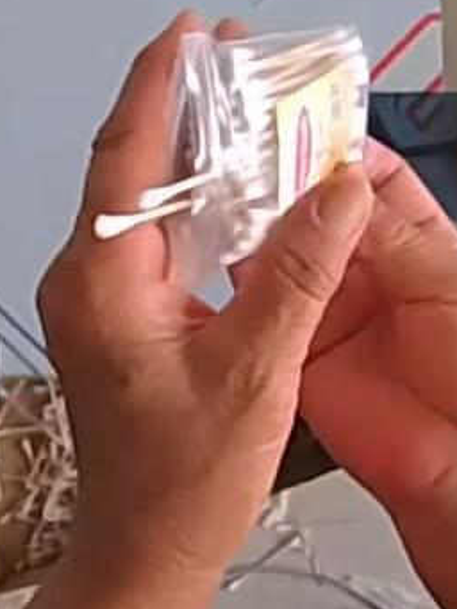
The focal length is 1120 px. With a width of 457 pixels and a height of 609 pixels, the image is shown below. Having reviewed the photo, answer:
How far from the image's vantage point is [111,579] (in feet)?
0.911

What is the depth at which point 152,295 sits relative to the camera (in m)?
0.276

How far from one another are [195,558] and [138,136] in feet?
0.347

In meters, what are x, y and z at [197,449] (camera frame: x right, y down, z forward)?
(-0.007, 0.035, 0.270)

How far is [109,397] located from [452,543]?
0.123m

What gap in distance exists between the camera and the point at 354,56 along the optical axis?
13.23 inches

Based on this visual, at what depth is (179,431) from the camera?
0.880 feet

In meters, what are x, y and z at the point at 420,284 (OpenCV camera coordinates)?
(0.058, -0.006, 0.336)

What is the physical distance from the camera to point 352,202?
0.919ft

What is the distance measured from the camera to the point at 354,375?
1.158ft

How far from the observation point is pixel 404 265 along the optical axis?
0.337m

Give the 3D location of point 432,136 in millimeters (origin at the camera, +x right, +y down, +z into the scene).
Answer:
(92, -75, 502)

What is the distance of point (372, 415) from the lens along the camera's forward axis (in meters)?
0.342

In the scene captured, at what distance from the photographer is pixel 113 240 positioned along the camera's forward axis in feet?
0.882
